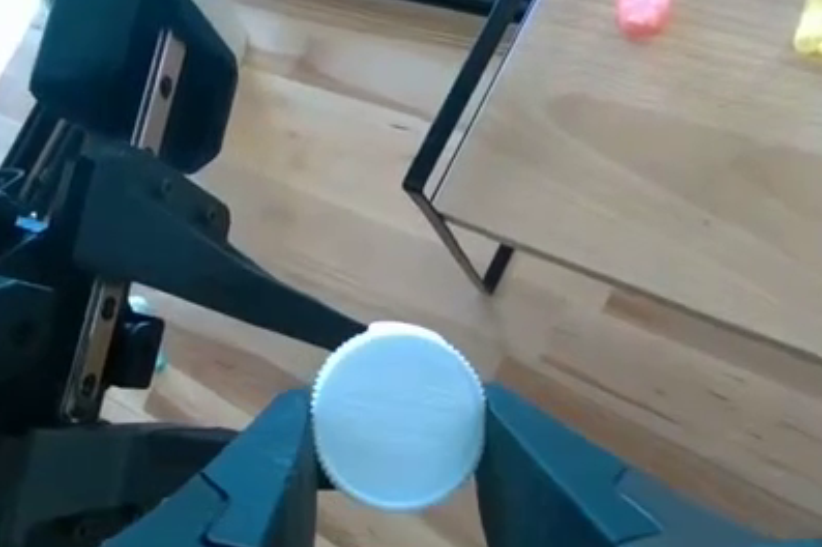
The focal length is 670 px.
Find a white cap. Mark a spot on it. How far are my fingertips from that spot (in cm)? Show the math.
Where the fingertips would meet: at (399, 413), depth ≈ 10.9 cm
White cap: at (396, 390), depth ≈ 9.8 cm
Forward = object depth - fingertip depth = 9.8 - 10.9 = -1.1 cm
Right of the fingertips ≈ -0.1 cm
Down from the fingertips ≈ -0.5 cm
Straight-line distance = sqrt(forward^2 + right^2 + down^2) = sqrt((-1.1)^2 + (-0.1)^2 + (-0.5)^2) = 1.2 cm
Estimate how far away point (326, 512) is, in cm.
47.6
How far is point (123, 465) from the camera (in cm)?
15.9
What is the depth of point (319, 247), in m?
0.54
